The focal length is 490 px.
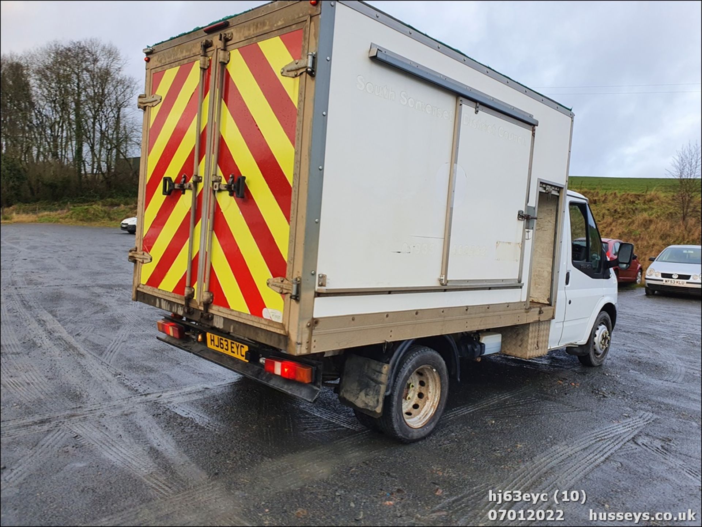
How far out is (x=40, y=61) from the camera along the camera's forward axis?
8.00 ft

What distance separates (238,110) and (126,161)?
2730mm

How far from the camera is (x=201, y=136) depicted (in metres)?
3.99

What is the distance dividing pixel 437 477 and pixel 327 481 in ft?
2.65

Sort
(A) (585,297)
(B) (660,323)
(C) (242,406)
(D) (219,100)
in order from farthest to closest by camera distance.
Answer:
1. (B) (660,323)
2. (A) (585,297)
3. (C) (242,406)
4. (D) (219,100)

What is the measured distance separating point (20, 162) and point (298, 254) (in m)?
1.60

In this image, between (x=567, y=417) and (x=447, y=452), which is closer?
(x=447, y=452)

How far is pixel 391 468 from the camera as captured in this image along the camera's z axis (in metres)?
3.63

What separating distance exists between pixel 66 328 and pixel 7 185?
216 inches

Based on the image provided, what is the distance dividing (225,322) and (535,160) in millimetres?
3447

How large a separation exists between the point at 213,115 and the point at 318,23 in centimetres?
120

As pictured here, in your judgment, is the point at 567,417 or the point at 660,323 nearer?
the point at 567,417

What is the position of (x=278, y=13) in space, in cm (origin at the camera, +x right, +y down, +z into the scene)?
(-50, -172, 340)

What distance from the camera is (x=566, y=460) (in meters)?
3.94

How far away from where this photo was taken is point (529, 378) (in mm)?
6270

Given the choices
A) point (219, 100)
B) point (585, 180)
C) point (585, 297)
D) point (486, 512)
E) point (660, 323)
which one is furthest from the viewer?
point (585, 180)

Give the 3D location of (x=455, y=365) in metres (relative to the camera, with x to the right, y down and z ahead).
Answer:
(0.95, 0.93, 4.52)

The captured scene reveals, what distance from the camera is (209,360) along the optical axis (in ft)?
13.6

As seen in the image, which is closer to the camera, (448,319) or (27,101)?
(27,101)

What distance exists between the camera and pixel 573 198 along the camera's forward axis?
594cm

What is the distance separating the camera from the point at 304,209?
3.16 metres

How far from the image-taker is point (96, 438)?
12.1ft

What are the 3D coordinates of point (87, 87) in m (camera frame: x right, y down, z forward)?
(-2.03, -1.36, 3.82)
